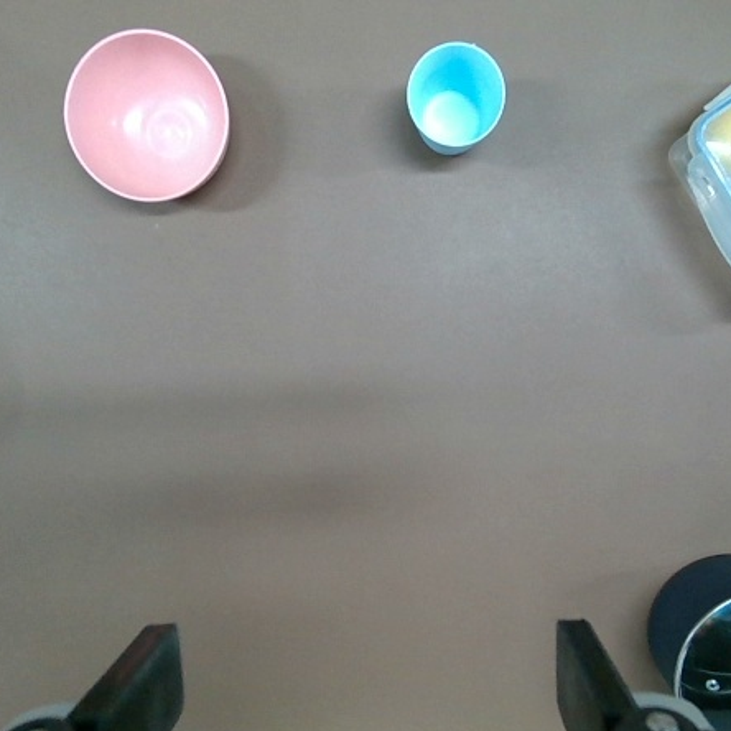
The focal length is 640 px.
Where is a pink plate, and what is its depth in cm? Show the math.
Location: (148, 116)
Opposite edges: (65, 116), (228, 116)
Size in pixels = 228 − 65 = 163 px
Real size ≈ 13.2 cm
Distance = focal length × real size / size in pixels = 640 × 13.2 / 163 = 51.8 cm
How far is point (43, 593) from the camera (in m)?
0.635
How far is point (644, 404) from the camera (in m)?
0.605
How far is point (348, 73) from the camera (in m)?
0.559
